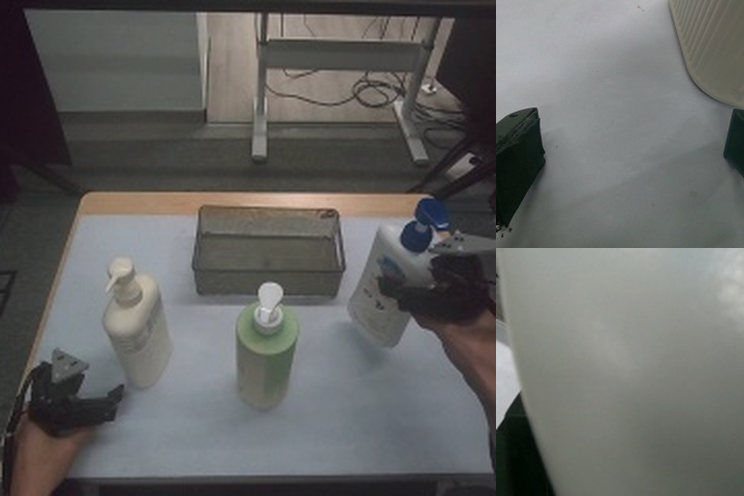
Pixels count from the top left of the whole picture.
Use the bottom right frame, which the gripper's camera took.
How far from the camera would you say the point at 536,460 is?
0.263 feet

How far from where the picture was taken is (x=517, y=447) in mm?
81

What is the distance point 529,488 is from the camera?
8.0 centimetres

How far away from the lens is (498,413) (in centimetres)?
30.2

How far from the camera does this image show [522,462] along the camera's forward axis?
0.080 metres

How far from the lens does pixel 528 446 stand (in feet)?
0.265

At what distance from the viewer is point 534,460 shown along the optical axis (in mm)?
80
